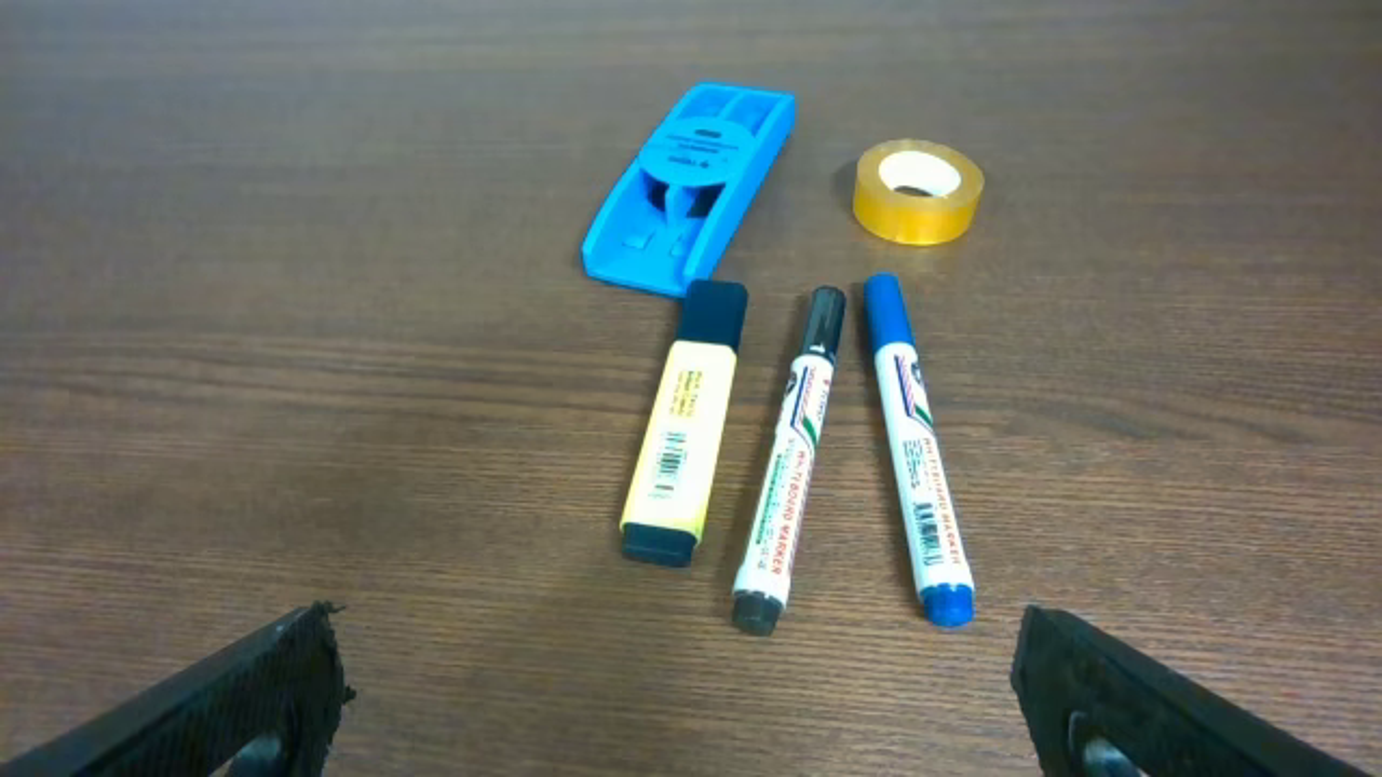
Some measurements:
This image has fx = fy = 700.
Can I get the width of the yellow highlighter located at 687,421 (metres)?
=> 0.025
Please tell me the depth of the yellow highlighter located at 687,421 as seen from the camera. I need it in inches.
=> 9.2
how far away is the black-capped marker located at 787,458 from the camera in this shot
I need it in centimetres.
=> 23.0
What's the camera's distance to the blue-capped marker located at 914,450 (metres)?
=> 0.229
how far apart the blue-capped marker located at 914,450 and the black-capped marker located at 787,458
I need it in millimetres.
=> 42
